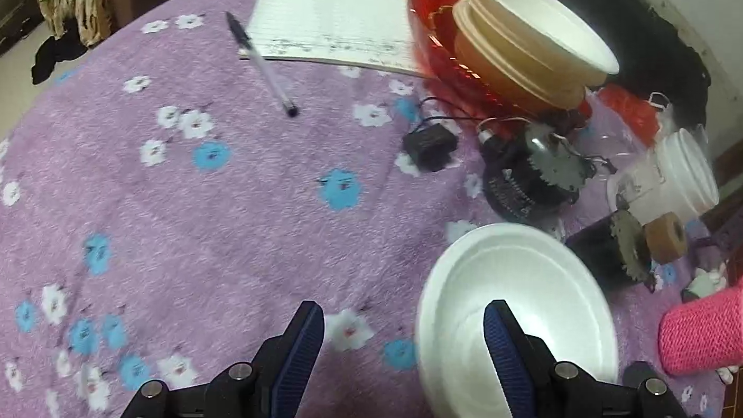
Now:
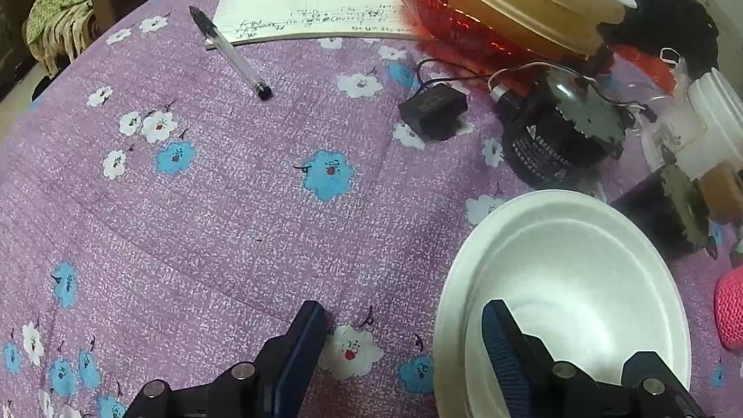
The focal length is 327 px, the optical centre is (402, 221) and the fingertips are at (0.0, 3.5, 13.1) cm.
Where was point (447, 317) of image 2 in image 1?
[425, 313]
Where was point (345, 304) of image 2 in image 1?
[349, 292]
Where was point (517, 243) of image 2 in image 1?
[482, 261]
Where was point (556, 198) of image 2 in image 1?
[516, 230]
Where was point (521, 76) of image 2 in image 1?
[506, 125]
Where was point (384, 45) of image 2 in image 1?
[394, 79]
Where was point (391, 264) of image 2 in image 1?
[387, 266]
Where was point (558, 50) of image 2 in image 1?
[541, 105]
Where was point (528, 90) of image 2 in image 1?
[509, 138]
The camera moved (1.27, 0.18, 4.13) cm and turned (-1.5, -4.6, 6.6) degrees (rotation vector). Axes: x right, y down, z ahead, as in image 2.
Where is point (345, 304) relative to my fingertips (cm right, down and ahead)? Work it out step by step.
In image 1: (349, 292)
Lens distortion: small
Without the rotation = (349, 292) rotated by (1.5, 4.6, -6.6) degrees = (384, 287)
Disparity in x = 384 - 345 = 39 px
Pixels from centre = 384 - 402 = -18 px
Depth = (focal length * move right - pixels from centre * move ahead) / disparity = (327 * 1.27 - (-18) * 4.13) / 39 = (415.29 - (-74.34)) / 39 = 489.63 / 39 = 12.6 cm
Right of the camera ≈ -2.3 cm
Down from the camera ≈ 3.3 cm
Offset = (right, down, depth) - fingertips = (-2.3, 3.3, 12.6) - (0.0, 3.5, 13.1) = (-2.3, -0.2, -0.5) cm
Between the fingers? maybe
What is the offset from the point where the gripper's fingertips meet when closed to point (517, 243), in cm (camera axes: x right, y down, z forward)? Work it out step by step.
In image 1: (482, 261)
Lens distortion: small
Without the rotation = (482, 261) rotated by (1.5, 4.6, -6.6) degrees = (514, 242)
Disparity in x = 514 - 517 = -3 px, too small to triangulate
Estimated depth ≈ 12.3 cm
Right of the camera ≈ 4.5 cm
Down from the camera ≈ 0.8 cm
Offset = (right, down, depth) - fingertips = (4.5, 0.8, 12.3) - (0.0, 3.5, 13.1) = (4.5, -2.7, -0.8) cm
Between the fingers? no
